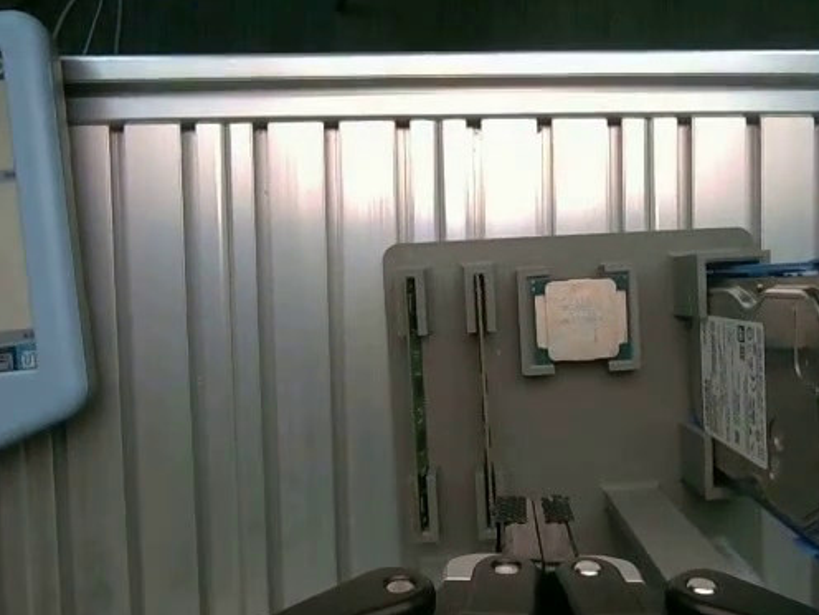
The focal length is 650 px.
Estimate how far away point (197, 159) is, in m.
0.365
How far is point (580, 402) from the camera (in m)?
0.363
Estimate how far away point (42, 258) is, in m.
0.329
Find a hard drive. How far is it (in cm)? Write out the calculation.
Location: (798, 419)
Edges: (798, 273), (802, 534)
Size in the image = √((802 - 798)² + (534 - 273)²) = 261 px
Real size ≈ 9.9 cm
Distance from the camera = focal length × real size / size in the image = 650 × 9.9 / 261 = 24.7 cm
